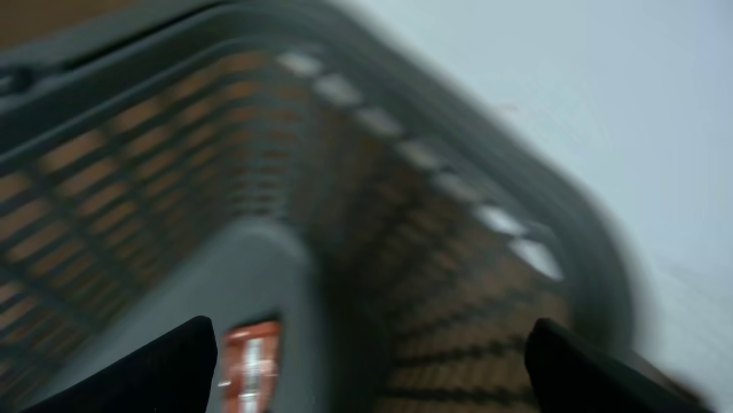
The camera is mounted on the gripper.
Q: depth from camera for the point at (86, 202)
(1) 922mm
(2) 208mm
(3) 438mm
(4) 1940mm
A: (2) 208mm
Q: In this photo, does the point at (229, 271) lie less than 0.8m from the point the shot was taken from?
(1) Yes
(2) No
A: (1) Yes
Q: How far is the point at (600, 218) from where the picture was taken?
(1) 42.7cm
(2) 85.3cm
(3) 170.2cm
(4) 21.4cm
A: (4) 21.4cm
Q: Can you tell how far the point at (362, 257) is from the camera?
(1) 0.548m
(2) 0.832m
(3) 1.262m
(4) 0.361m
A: (4) 0.361m
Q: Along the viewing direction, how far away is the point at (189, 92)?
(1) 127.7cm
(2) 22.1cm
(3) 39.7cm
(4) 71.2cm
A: (2) 22.1cm
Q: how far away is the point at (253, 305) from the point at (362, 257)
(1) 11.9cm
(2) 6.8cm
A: (1) 11.9cm
